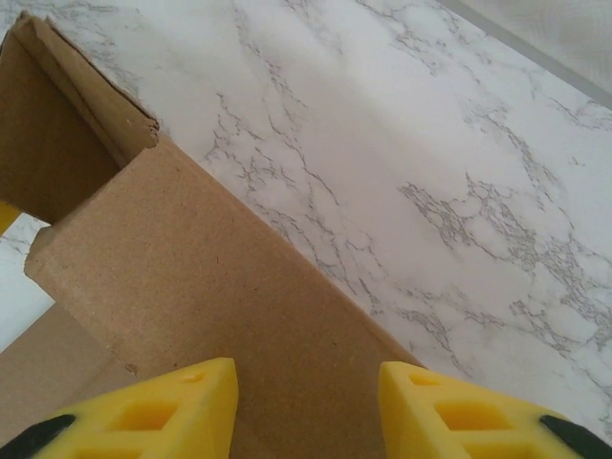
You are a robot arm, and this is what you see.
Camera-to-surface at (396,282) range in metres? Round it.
0.27m
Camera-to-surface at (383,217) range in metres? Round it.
0.28m
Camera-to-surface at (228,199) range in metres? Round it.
0.11m
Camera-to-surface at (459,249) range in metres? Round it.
0.28m
